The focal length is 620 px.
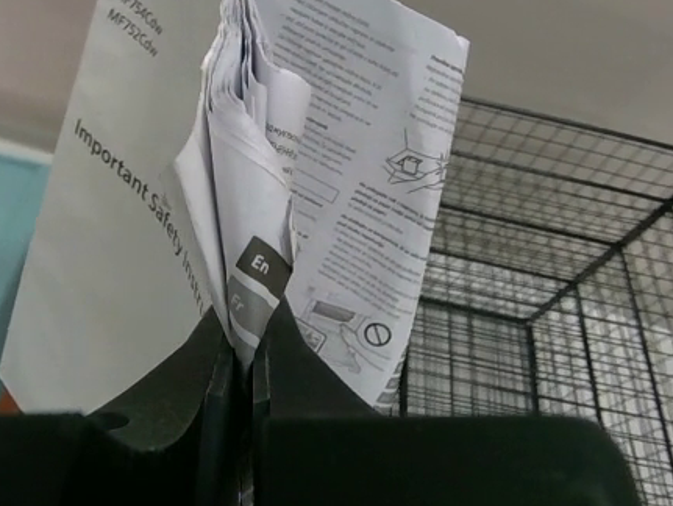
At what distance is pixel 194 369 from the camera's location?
93mm

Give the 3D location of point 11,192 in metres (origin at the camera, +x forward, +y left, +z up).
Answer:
(0.383, 0.213, 0.039)

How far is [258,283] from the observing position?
11.5 cm

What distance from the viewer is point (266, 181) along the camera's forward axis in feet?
0.373

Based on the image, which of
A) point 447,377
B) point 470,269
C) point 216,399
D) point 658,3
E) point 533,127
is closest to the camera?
point 216,399

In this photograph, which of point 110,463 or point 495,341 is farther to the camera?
point 495,341

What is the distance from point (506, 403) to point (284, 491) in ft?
1.882

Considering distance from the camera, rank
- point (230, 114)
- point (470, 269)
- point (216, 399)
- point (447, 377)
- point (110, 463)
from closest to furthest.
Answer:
point (110, 463)
point (216, 399)
point (230, 114)
point (447, 377)
point (470, 269)

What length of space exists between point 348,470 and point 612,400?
635 mm

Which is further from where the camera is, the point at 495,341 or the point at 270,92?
the point at 495,341

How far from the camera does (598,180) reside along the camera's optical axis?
0.532 metres

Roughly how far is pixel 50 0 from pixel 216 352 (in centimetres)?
46.4

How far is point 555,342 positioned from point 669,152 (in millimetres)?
210

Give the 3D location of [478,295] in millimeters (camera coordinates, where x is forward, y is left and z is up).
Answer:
(621, -137, -41)

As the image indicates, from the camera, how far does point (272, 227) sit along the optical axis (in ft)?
0.377

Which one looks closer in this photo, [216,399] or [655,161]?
[216,399]

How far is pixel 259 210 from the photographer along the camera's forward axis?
0.114 metres

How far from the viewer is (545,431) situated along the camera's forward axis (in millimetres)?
35

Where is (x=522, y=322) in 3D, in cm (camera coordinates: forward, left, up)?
(62.1, -17.8, -6.7)

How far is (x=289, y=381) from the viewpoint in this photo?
89mm

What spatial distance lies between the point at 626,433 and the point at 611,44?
0.344 metres

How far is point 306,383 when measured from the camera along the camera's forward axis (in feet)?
0.290

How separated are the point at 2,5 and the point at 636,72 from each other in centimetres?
48.8
